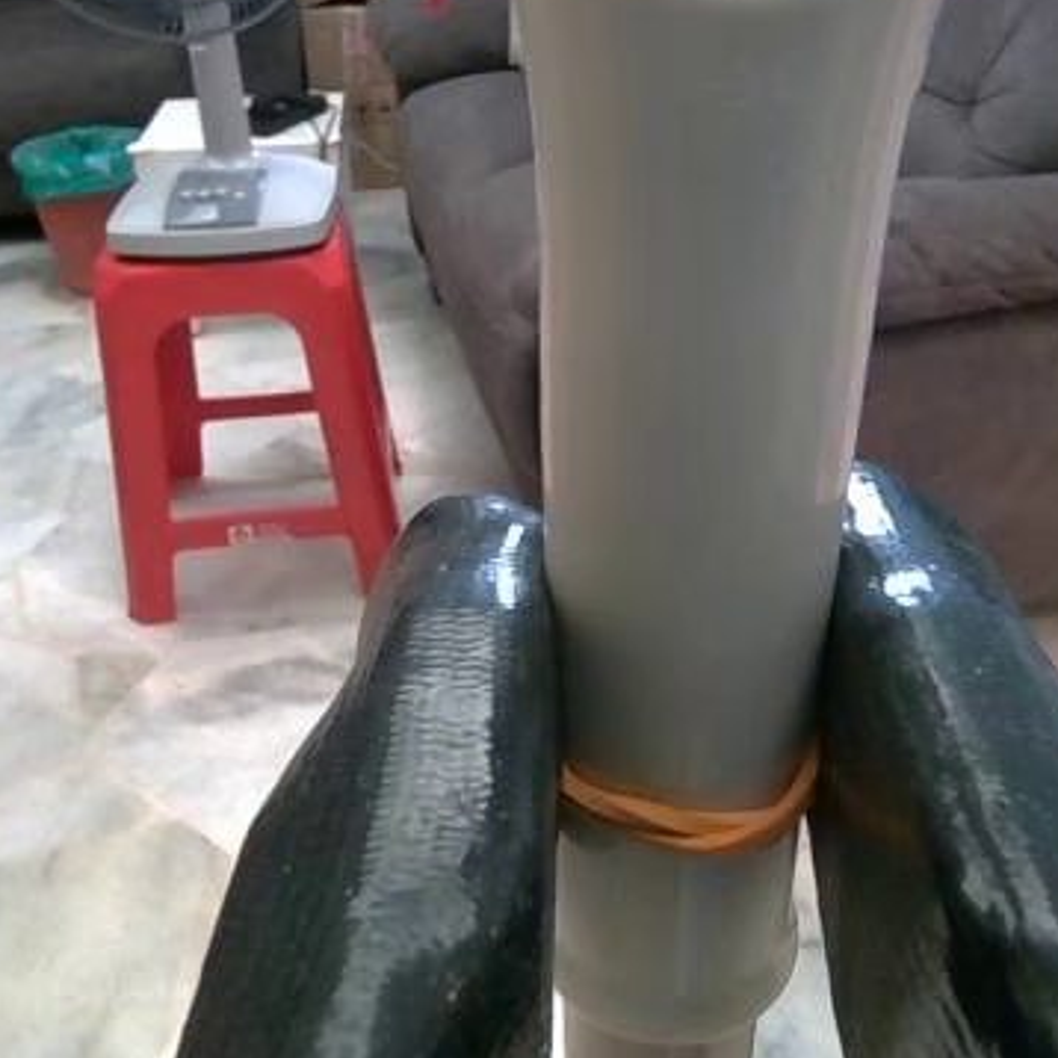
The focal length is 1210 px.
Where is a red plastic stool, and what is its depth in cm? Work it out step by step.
Pixel: (149, 299)
Edges: (109, 437), (383, 390)
Size in the image = √((383 - 109)² + (437 - 390)²) = 278 px
Real size ≈ 28.8 cm
Depth = focal length × real size / size in the image = 1210 × 28.8 / 278 = 125.4 cm
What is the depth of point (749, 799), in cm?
8.4
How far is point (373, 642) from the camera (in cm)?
7.4
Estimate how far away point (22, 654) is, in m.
1.32
